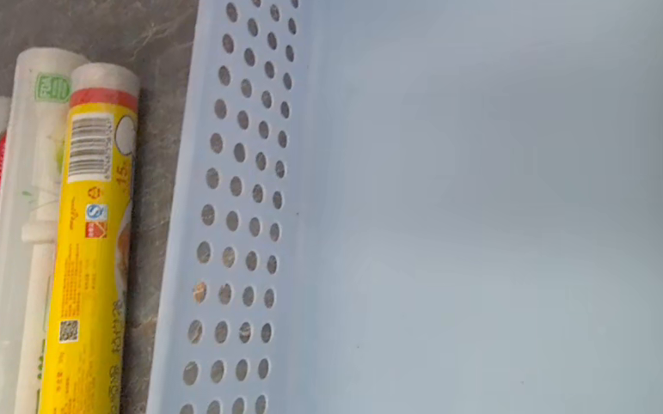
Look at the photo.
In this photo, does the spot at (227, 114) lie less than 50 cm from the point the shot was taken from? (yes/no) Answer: Yes.
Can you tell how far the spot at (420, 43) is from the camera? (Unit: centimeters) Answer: 28.6
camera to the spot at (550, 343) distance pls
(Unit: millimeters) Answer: 234
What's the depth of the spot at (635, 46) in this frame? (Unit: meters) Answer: 0.236
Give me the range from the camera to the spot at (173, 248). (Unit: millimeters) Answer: 233
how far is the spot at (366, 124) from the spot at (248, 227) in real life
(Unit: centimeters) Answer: 7.8
